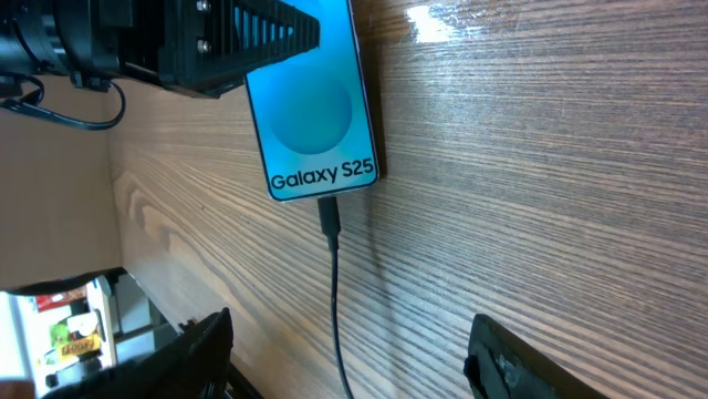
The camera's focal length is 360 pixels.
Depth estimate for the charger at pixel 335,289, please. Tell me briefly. From the viewpoint of this photo, the charger at pixel 335,289 is 9.9 inches away.
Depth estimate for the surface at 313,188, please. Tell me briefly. From the viewpoint of this photo, the surface at 313,188 is 8.6 inches away.
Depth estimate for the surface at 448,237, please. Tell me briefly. From the viewpoint of this photo, the surface at 448,237 is 7.7 inches away.
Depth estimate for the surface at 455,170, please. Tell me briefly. From the viewpoint of this photo, the surface at 455,170 is 7.4 inches away.
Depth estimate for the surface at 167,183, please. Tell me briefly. From the viewpoint of this photo, the surface at 167,183 is 20.1 inches away.
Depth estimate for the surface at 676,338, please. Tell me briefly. From the viewpoint of this photo, the surface at 676,338 is 5.2 inches away.
